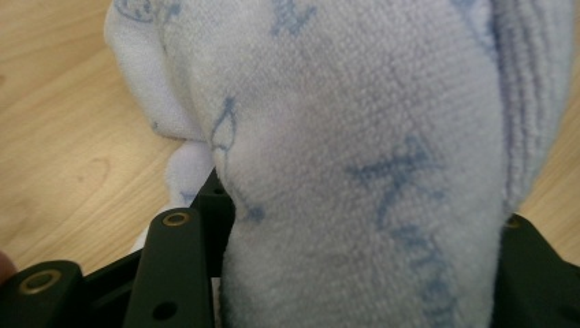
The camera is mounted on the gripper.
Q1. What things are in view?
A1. A pale fabric item with blue markings, black gripper parts with brass-coloured inserts, a wood-look surface and a bit of what looks like a fingertip at the left edge.

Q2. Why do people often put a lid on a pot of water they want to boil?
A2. The lid keeps heat in, so the water boils sooner.

Q3. Give me the depth of the spot at (527, 208). No need to be exact.
A3. Approximately 21 cm.

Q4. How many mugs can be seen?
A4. None.

Q5. From where this photo was taken, how far away is the spot at (51, 77)? No need to be exact.
A5. Approximately 15 cm.

Q6. How far is the cloth at (356, 157) from where the picture was taken? No need to be exact.
A6. Approximately 6 cm.

Q7. Quick check: how far is the spot at (133, 70) from the cloth at (356, 157)? No need to be exact.
A7. Approximately 10 cm.

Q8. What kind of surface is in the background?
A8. It is a light brown surface with a wood-grain look.

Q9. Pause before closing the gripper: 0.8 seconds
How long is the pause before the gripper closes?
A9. The pause is 0.8 seconds.

